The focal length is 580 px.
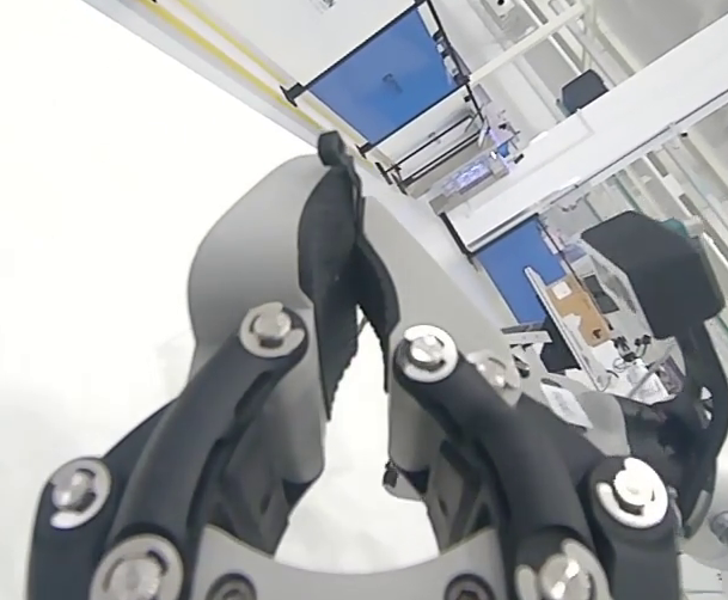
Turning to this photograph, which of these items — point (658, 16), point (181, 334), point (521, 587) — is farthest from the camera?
point (658, 16)

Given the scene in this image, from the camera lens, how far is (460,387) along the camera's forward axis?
0.09 meters

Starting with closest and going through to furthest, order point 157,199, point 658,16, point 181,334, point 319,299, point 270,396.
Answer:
point 270,396 → point 319,299 → point 181,334 → point 157,199 → point 658,16

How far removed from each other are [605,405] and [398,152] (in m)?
5.09

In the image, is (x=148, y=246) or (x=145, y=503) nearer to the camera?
(x=145, y=503)

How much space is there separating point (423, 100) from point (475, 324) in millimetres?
4627

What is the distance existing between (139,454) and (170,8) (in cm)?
289.5

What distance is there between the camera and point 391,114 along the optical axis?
441.7 centimetres

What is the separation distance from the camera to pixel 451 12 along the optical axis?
6090 mm

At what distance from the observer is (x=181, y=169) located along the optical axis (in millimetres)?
457

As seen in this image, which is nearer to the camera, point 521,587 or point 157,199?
point 521,587

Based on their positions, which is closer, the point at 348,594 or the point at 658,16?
the point at 348,594

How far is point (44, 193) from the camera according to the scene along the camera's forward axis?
302mm

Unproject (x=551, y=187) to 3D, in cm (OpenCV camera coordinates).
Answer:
(206.4, -123.5, 619.6)

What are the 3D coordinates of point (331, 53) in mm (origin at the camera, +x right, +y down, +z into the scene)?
(-195, -1518, 3338)

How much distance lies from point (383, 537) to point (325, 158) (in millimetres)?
384

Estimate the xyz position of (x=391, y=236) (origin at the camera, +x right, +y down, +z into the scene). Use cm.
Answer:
(0.6, -1.3, 11.7)

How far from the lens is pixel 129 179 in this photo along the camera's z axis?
0.38 m

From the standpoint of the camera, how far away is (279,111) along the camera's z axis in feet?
10.69

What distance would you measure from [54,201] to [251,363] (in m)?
0.28

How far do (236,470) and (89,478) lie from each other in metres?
0.02

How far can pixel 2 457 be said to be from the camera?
21.9 cm

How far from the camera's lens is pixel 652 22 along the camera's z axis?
18.865 feet
